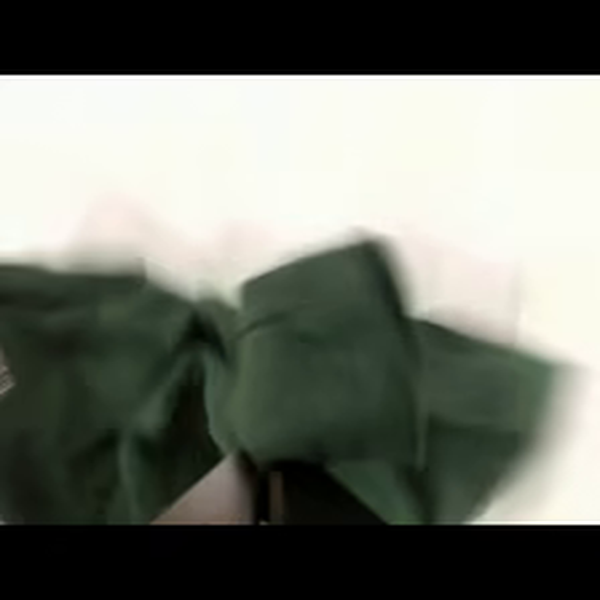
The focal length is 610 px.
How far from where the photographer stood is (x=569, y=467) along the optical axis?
0.315 metres

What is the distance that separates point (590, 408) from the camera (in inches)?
12.24

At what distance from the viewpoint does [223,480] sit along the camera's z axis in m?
0.158

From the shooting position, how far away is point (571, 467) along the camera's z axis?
31.4cm

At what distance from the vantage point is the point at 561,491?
1.039 ft

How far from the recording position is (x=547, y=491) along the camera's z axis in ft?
1.051

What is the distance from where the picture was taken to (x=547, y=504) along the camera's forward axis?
1.050 ft

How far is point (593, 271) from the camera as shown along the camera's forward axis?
0.312 m

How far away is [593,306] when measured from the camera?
311 mm
